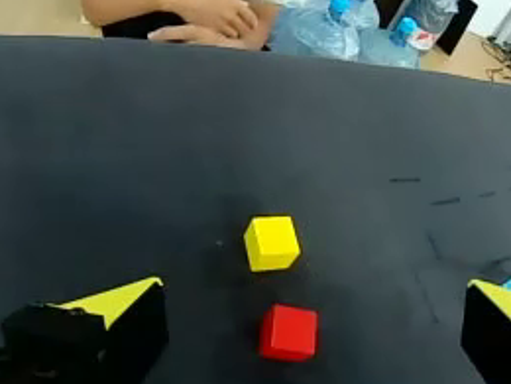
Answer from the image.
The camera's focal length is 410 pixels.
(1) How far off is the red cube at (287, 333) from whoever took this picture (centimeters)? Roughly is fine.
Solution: 24 centimeters.
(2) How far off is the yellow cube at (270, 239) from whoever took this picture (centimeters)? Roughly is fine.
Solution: 28 centimeters.
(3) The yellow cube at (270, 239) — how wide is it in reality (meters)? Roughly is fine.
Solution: 0.04 meters.
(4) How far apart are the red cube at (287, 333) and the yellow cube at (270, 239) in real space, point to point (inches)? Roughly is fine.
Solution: 3 inches.
